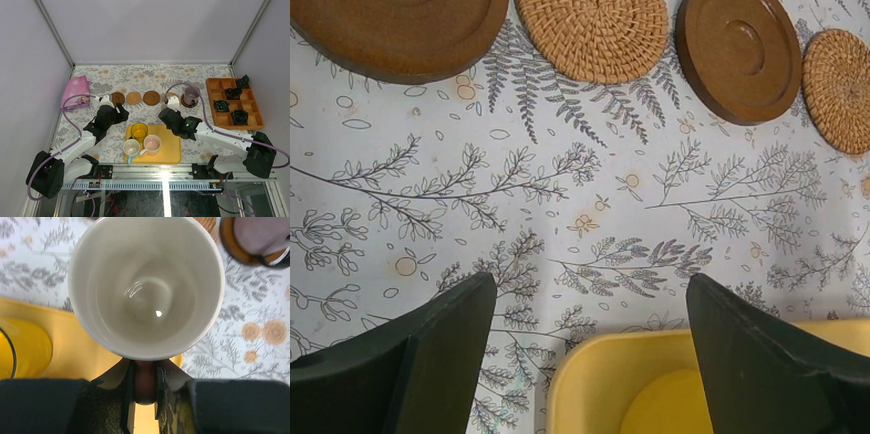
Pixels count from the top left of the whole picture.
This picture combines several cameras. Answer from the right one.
The range from the camera to the free coaster at column 844, row 91 is 35 cm.
Relative to the camera, the point at column 351, row 235 sits at a depth of 20 cm.
The point at column 361, row 309 lies at roughly 20 cm from the camera.
Looking through the camera, the point at column 402, row 353 is about 8 cm away.
The distance of the free coaster at column 844, row 91 from the point at column 351, row 235 is about 37 cm.
The estimated depth of the point at column 519, row 256 from the camera is 23 cm.
The point at column 630, row 108 is at a depth of 27 cm.
